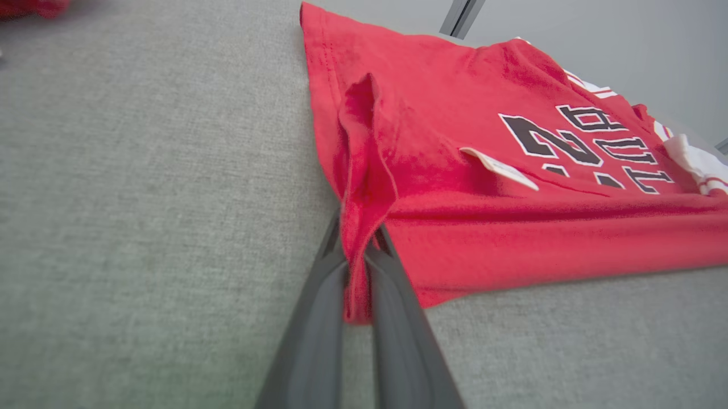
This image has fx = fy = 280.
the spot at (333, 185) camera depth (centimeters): 12.2
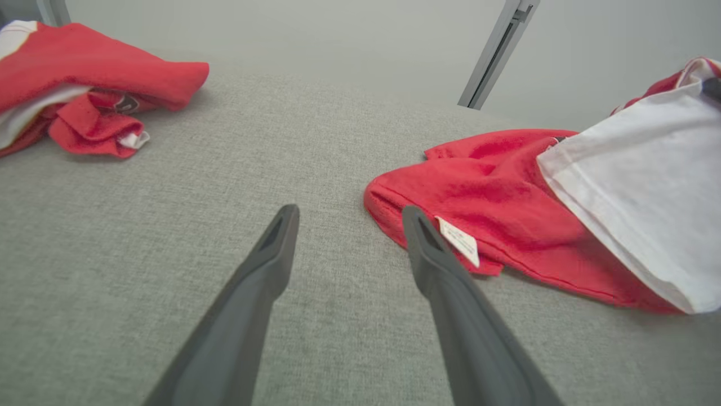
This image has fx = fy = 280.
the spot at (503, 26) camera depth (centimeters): 60.0
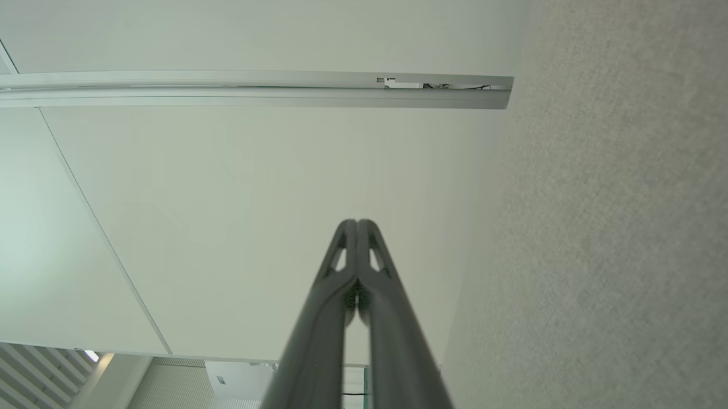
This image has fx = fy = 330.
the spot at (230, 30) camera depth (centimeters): 60.9
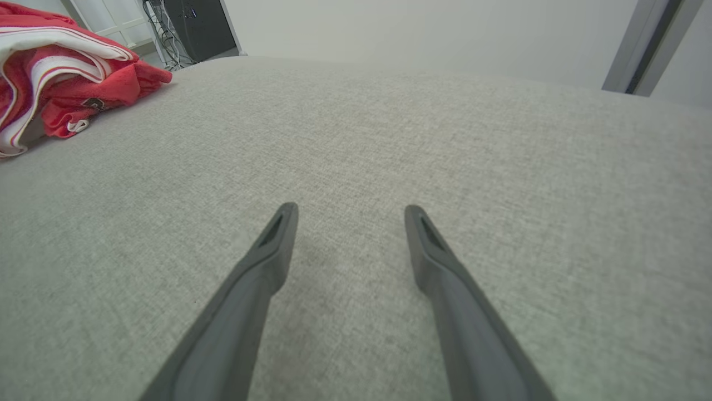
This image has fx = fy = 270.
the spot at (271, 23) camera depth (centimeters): 76.3
